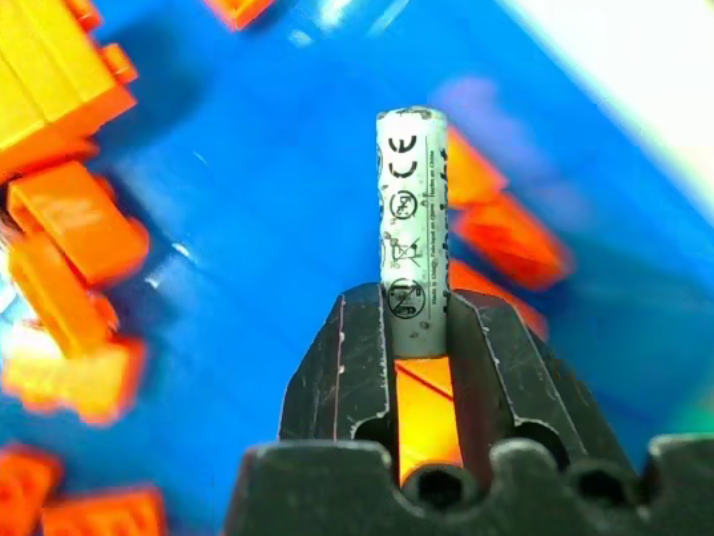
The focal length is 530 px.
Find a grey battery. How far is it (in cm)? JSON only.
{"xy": [411, 228], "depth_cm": 10.5}
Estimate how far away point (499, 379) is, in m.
0.071
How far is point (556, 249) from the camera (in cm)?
16.1
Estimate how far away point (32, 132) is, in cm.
12.4
